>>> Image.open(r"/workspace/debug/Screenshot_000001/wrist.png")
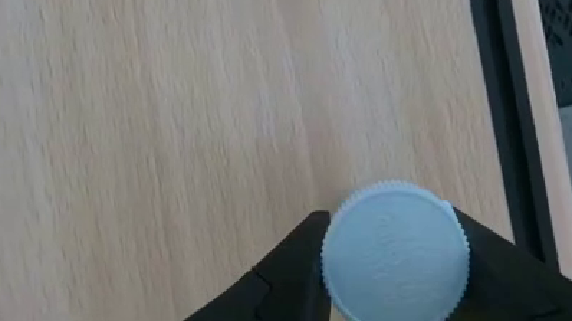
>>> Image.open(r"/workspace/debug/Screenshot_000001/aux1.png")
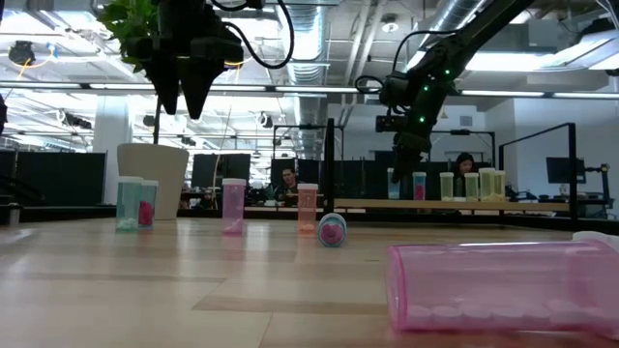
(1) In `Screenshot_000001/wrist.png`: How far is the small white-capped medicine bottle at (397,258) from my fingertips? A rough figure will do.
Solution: about 1 in
